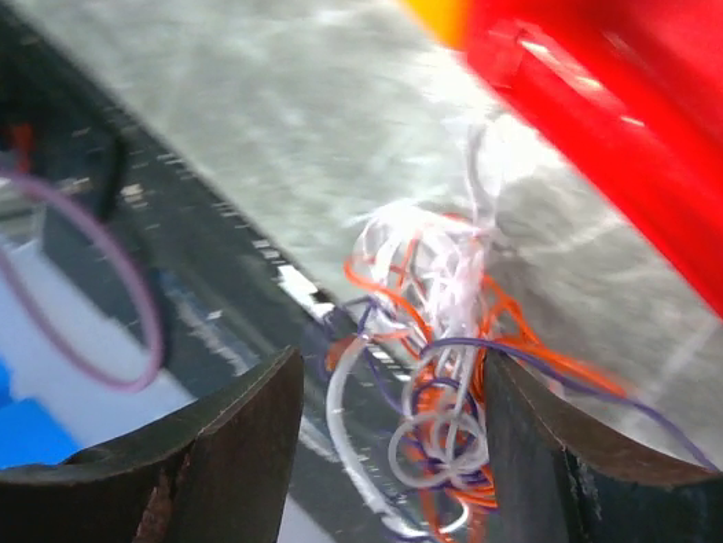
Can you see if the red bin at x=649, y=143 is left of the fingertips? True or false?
False

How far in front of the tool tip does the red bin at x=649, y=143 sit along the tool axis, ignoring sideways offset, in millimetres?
About 16 mm

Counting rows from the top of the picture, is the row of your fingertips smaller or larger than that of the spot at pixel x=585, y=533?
Smaller

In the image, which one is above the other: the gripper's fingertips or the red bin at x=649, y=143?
The red bin at x=649, y=143

